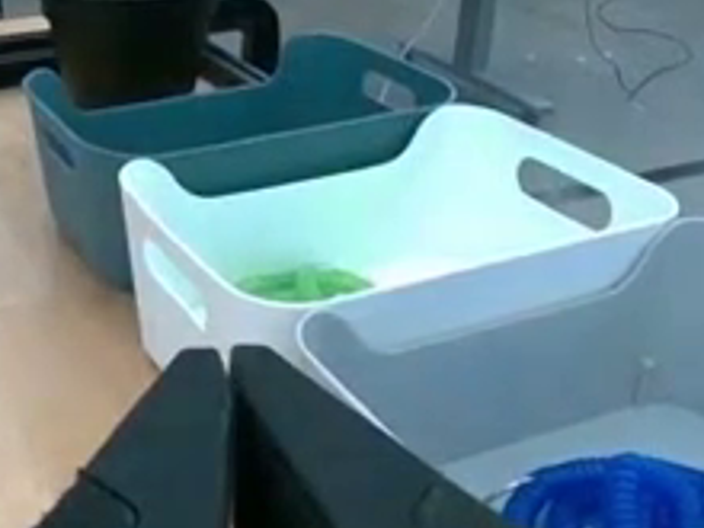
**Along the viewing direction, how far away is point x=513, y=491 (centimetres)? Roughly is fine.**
Maybe 37 centimetres.

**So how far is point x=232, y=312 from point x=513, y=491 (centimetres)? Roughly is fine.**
About 11 centimetres apart.

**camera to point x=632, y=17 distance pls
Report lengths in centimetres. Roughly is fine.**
Around 404 centimetres.

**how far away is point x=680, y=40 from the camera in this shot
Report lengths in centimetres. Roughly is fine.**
Somewhere near 383 centimetres.

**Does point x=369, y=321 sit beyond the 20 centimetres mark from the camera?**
yep

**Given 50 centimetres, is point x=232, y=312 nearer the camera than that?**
yep

